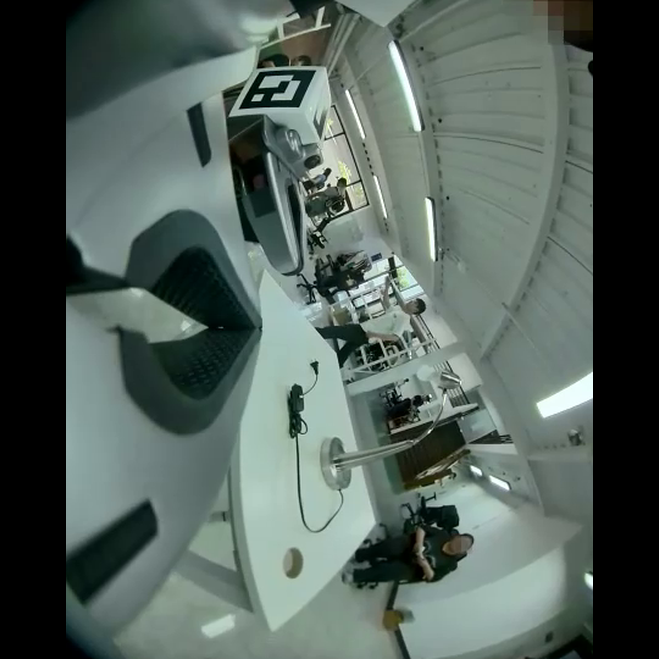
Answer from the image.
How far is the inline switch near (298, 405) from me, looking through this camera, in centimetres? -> around 41 centimetres
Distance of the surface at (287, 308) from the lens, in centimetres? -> around 65 centimetres
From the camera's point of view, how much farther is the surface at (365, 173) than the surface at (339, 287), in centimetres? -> around 134 centimetres
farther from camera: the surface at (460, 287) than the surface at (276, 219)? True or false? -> true
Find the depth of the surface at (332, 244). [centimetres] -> around 547 centimetres
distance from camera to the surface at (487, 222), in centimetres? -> around 166 centimetres
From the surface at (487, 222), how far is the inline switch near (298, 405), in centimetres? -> around 287 centimetres
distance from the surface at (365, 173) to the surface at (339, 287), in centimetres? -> around 433 centimetres
